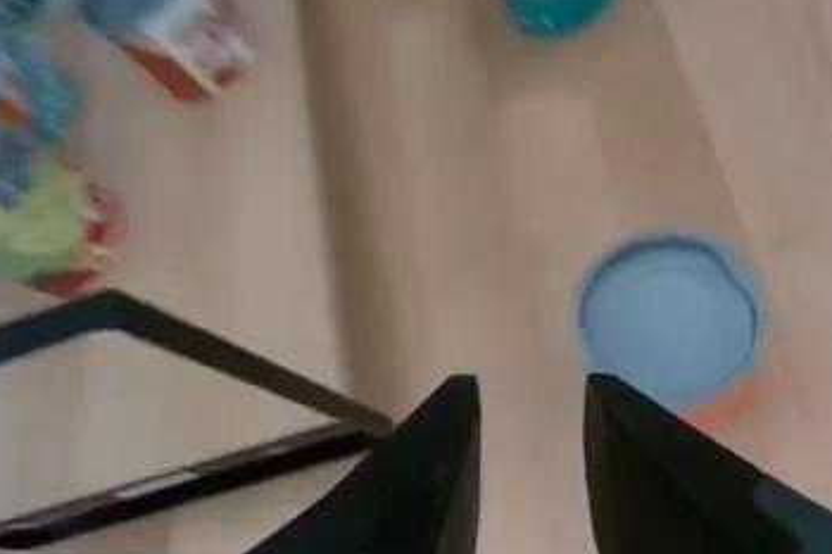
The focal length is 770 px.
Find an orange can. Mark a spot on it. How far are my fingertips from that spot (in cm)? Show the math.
Where the fingertips would meet: pixel (527, 404), depth ≈ 11.0 cm
Orange can: pixel (669, 319), depth ≈ 28.0 cm
Forward = object depth - fingertip depth = 28.0 - 11.0 = 17.0 cm
Right of the fingertips ≈ 6.7 cm
Down from the fingertips ≈ -0.1 cm
Straight-line distance = sqrt(forward^2 + right^2 + down^2) = sqrt(17.0^2 + 6.7^2 + (-0.1)^2) = 18.3 cm
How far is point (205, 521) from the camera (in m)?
0.352
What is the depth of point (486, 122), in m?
0.389
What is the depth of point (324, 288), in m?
0.327
